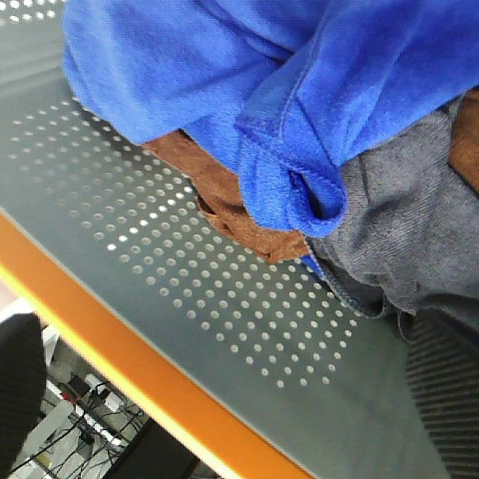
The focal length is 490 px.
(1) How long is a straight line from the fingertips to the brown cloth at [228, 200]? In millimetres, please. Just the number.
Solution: 217
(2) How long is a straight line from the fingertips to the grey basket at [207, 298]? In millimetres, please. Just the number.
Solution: 173
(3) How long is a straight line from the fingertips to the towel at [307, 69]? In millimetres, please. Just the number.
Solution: 144
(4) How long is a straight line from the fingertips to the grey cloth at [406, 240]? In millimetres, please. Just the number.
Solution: 179
